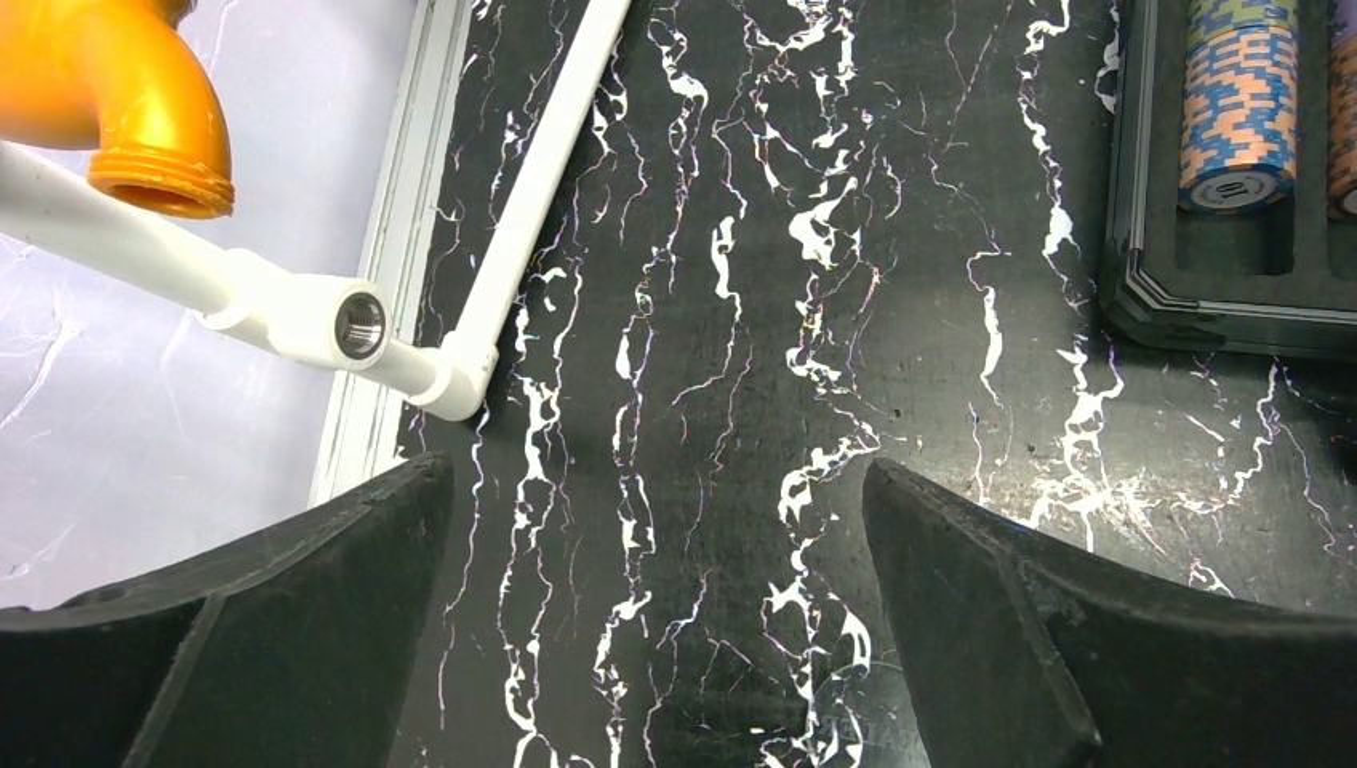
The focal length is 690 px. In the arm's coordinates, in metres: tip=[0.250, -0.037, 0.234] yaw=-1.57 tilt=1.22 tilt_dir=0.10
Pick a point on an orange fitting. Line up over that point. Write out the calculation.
Orange fitting: at (106, 87)
Where the gripper would land: (776, 561)
Error right in the image ≈ -0.071 m
Error up in the image ≈ 0.051 m
Image right, in the arm's axes = (cos(yaw), sin(yaw)) = (cos(-1.57), sin(-1.57)) = (0.001, -1.000)
Image up, in the arm's axes = (-sin(yaw), cos(yaw)) = (1.000, 0.001)
Move = error right × image right + error up × image up = -0.071 × (0.001, -1.000) + 0.051 × (1.000, 0.001) = (0.051, 0.071) m
New position = tip + move = (0.250, -0.037) + (0.051, 0.071) = (0.301, 0.034) m
Length of the move = √(0.051² + 0.071²) = 0.087 m
Already lined up (within 0.02 m)? 0.087 ≥ 0.02, so no
